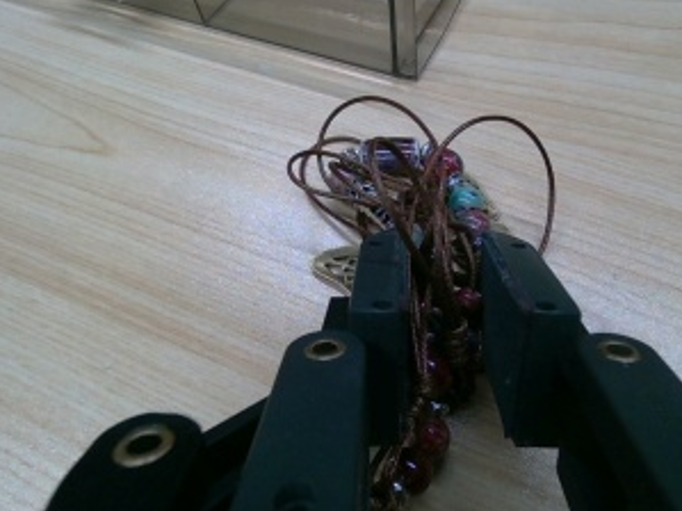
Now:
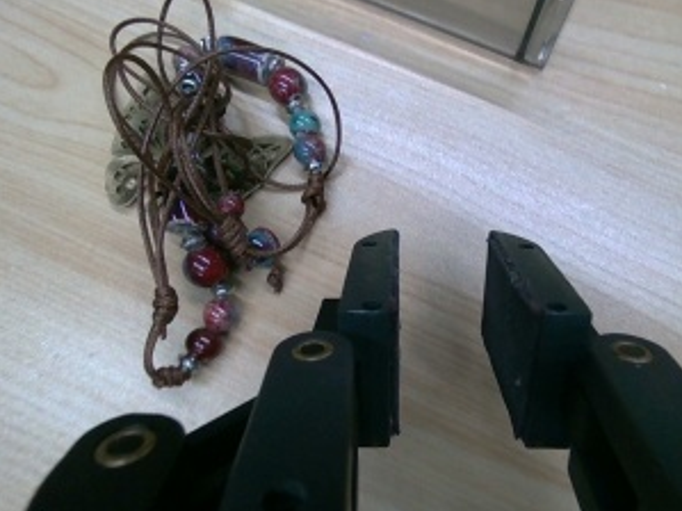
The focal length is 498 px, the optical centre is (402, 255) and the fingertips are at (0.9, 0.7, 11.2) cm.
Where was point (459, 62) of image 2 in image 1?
[343, 79]
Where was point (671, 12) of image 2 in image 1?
[531, 39]
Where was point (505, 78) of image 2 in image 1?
[383, 89]
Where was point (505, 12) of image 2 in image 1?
[377, 40]
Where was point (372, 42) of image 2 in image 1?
[269, 68]
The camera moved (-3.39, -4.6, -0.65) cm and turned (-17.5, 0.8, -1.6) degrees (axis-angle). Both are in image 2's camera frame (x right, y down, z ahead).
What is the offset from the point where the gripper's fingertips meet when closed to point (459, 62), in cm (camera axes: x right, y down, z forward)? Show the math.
Match in image 1: (343, 79)
Lens distortion: small
Without the rotation = (343, 79) rotated by (17.5, -0.8, 1.6) degrees = (333, -123)
Disparity in y = -123 − 62 = -185 px
Pixels from centre = -123 − 255 = -378 px
Depth = (focal length × move down − pixels from centre × move ahead) ÷ disparity = (498 × (-4.6) − (-378) × (-0.65)) ÷ (-185) = (-2290.8 − 245.7) ÷ (-185) = -2536.5 ÷ (-185) = 13.7 cm
Right of the camera = (x − centre x) × depth ÷ focal length = (459 − 402) × 13.7 ÷ 498 = 1.6 cm
Down from the camera = (y − centre y) × depth ÷ focal length = (62 − 255) × 13.7 ÷ 498 = -5.3 cm
From the fingertips = (right, down, depth) − fingertips = (1.6, -5.3, 13.7) − (0.9, 0.7, 11.2) = (0.7, -6.0, 2.5) cm
Between the fingers? no
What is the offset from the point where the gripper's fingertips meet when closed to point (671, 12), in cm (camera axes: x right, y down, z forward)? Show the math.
Match in image 1: (531, 39)
Lens distortion: small
Without the rotation = (531, 39) rotated by (17.5, -0.8, 1.6) degrees = (560, -171)
Disparity in y = -171 − 12 = -183 px
Pixels from centre = -171 − 255 = -426 px
Depth = (focal length × move down − pixels from centre × move ahead) ÷ disparity = (498 × (-4.6) − (-426) × (-0.65)) ÷ (-183) = (-2290.8 − 276.9) ÷ (-183) = -2567.7 ÷ (-183) = 14.0 cm
Right of the camera = (x − centre x) × depth ÷ focal length = (671 − 402) × 14.0 ÷ 498 = 7.6 cm
Down from the camera = (y − centre y) × depth ÷ focal length = (12 − 255) × 14.0 ÷ 498 = -6.8 cm
From the fingertips = (right, down, depth) − fingertips = (7.6, -6.8, 14.0) − (0.9, 0.7, 11.2) = (6.7, -7.5, 2.8) cm
Between the fingers? no
